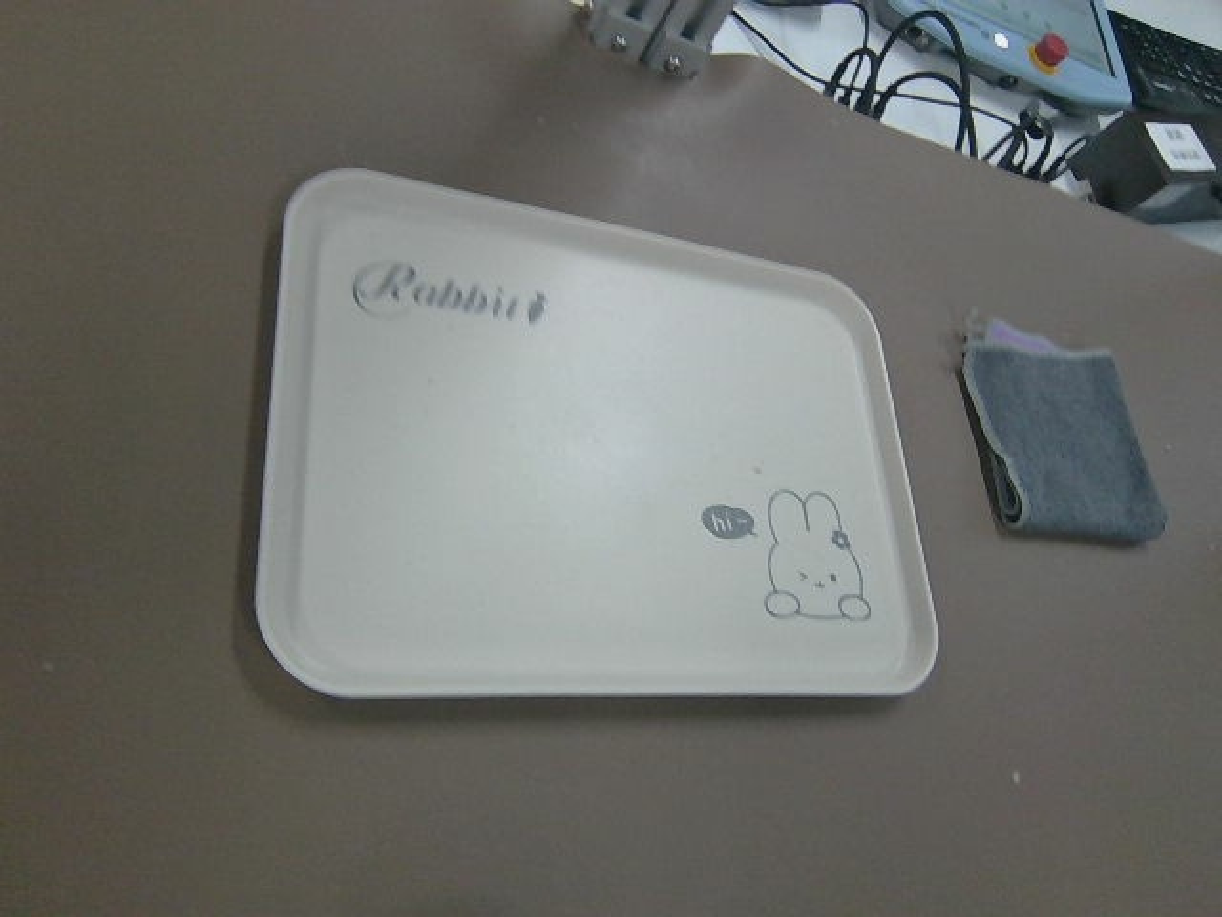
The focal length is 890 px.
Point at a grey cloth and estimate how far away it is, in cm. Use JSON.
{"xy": [1072, 476], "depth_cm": 51.3}
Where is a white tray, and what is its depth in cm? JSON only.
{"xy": [583, 457], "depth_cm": 39.6}
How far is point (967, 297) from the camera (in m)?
0.550
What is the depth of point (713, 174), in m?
0.496
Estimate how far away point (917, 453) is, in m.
0.483
